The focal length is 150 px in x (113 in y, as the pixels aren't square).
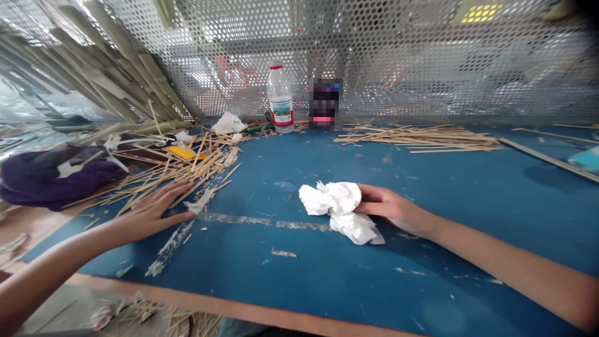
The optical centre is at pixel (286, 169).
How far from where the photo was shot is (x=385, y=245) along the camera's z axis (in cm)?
21.8

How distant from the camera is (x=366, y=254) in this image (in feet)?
0.693

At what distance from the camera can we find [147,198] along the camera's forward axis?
0.282 m

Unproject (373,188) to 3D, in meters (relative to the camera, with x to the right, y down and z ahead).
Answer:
(0.131, 0.037, 0.222)

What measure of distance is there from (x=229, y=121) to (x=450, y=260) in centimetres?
65.0

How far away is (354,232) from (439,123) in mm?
557

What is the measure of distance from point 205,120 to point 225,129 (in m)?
0.137

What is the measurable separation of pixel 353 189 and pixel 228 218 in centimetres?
22.3

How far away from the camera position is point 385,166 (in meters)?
0.342

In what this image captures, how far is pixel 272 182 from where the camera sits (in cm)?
32.5

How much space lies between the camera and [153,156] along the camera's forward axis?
41.3 centimetres

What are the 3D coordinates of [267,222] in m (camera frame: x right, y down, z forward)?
(-0.033, 0.120, 0.257)

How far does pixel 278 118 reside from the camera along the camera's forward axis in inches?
16.78

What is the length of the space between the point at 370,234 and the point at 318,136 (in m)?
0.359

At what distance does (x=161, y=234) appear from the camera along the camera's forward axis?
24.4cm

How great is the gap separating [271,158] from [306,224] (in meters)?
0.223

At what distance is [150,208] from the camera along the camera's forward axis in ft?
0.826

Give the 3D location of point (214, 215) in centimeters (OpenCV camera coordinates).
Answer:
(-13.1, 11.1, 27.3)
